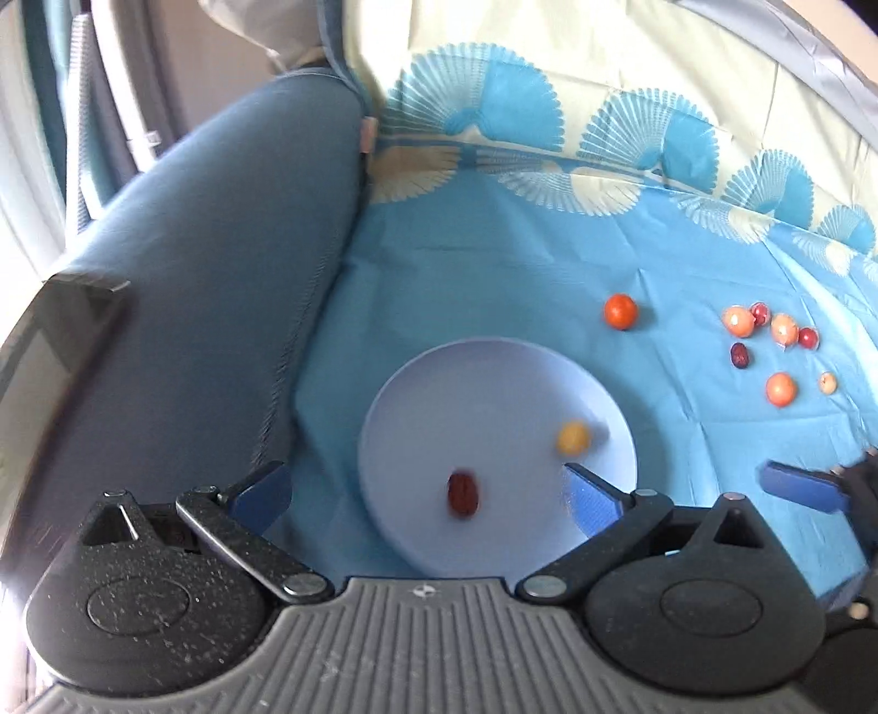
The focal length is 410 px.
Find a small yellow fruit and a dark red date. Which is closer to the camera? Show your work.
Small yellow fruit: pixel (574, 438), depth ≈ 28.7 cm
Dark red date: pixel (464, 493), depth ≈ 25.8 cm
Comparison: 25.8 < 28.7
Closer to the camera: dark red date
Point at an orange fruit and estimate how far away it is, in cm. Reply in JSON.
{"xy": [622, 312], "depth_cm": 37.3}
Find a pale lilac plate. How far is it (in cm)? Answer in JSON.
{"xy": [467, 385], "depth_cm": 32.1}
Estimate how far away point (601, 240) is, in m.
0.469
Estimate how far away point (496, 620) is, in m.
0.052
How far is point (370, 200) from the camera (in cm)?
52.4
